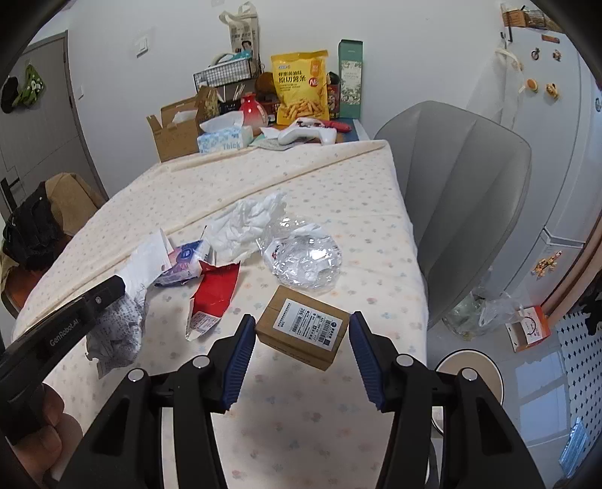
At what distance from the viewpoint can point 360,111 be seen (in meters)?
0.795

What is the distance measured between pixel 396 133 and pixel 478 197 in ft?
0.991

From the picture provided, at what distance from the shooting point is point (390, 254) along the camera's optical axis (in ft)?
0.856

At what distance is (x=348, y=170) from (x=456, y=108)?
412 mm

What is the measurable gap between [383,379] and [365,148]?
522 mm

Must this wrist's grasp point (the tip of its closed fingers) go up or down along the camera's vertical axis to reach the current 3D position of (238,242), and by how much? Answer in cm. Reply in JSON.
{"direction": "up", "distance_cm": 5.4}

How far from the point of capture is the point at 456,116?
42.6 cm

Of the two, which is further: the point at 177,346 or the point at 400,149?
the point at 400,149

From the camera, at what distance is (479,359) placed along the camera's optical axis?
0.432 m

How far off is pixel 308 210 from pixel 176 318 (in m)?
0.229

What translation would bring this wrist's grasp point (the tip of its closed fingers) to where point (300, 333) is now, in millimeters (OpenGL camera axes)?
(-1, -3, 12)

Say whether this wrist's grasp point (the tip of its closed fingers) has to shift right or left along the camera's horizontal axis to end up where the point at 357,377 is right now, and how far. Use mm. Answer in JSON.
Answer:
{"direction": "right", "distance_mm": 45}

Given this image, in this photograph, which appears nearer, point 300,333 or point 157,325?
point 300,333

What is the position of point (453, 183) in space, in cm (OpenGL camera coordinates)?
(38.5, 18.7, -46.7)

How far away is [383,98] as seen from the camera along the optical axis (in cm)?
77.5

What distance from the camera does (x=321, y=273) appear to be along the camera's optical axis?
0.234m

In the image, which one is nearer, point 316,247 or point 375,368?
point 375,368

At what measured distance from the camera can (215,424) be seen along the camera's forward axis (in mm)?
141

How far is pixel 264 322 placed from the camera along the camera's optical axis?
0.394ft

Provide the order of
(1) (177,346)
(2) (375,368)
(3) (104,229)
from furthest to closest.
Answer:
(3) (104,229), (1) (177,346), (2) (375,368)

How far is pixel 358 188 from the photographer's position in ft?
1.226

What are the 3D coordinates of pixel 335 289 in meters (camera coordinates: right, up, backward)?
(0.035, -0.031, -0.232)

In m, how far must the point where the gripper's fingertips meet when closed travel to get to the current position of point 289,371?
0.074

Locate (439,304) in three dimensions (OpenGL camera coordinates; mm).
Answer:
(336, -113, -480)

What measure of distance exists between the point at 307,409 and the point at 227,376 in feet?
0.372

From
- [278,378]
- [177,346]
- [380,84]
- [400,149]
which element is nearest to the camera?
[278,378]

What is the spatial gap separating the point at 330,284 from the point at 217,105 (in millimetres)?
855
